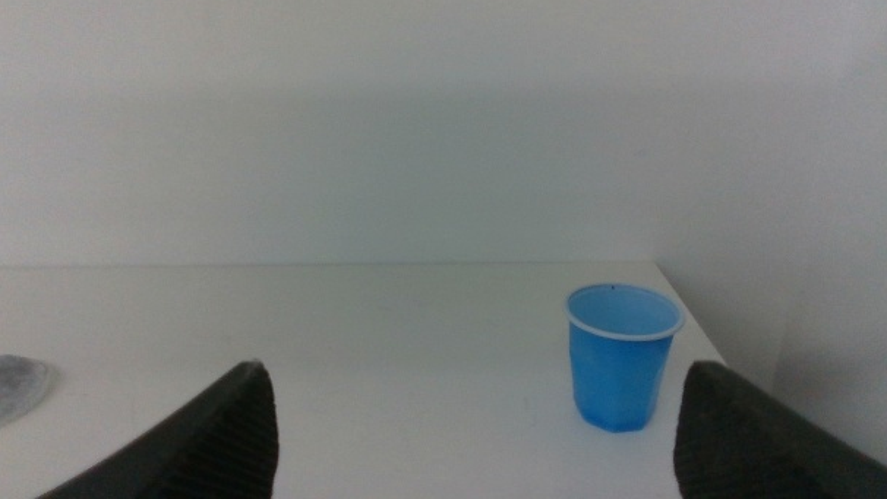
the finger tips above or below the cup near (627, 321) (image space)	below
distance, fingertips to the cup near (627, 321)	32.6 centimeters
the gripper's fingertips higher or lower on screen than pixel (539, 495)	higher
